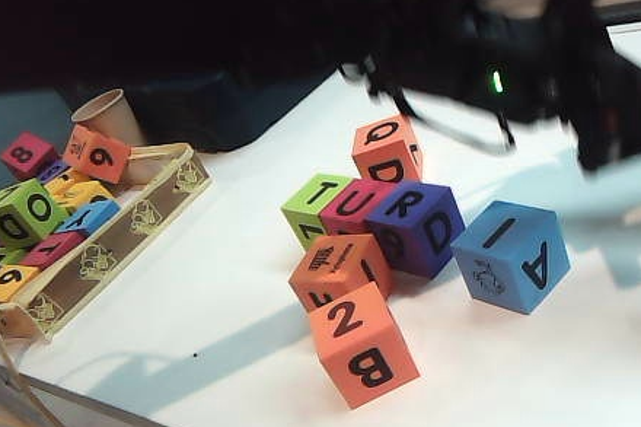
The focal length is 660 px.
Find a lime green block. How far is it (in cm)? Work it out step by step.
Location: (315, 203)
Endpoints: (291, 229), (348, 177)
Size in the image = √((348 - 291)² + (229 - 177)²) = 77 px
Real size ≈ 6.7 cm
Distance = focal length · real size / size in the image = 660 · 6.7 / 77 = 57.4 cm
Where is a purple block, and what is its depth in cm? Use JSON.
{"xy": [418, 226], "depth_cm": 47.3}
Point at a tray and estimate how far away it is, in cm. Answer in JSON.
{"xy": [120, 229], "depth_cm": 70.4}
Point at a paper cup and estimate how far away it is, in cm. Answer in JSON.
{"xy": [105, 112], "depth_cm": 85.7}
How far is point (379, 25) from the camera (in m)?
0.345
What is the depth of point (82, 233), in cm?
69.8
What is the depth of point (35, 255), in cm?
68.5
